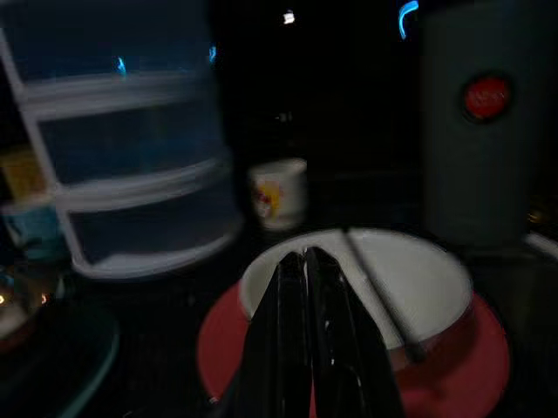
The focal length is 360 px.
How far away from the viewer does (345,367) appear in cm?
6.3

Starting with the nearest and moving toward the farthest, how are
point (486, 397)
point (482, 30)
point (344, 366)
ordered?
point (344, 366) → point (486, 397) → point (482, 30)

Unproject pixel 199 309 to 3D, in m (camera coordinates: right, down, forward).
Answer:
(-0.081, 0.100, 0.341)

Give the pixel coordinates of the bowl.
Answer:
[410,279]

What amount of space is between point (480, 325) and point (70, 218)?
419 mm

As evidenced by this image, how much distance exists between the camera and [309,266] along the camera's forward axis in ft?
0.309

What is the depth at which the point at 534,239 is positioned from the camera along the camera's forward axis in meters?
0.415

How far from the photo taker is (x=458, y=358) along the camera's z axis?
230 millimetres

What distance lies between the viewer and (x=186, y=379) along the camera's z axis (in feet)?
0.832

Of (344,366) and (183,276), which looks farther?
(183,276)

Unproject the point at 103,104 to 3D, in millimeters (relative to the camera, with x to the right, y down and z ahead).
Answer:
(-186, -105, 363)

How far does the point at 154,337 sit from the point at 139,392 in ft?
0.204

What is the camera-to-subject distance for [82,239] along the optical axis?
418 mm

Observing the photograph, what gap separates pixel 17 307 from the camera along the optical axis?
0.229 metres

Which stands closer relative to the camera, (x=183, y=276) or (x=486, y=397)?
(x=486, y=397)

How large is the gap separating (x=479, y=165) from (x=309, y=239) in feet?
0.653

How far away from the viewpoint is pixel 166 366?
26.7 centimetres

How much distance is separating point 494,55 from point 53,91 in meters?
0.431
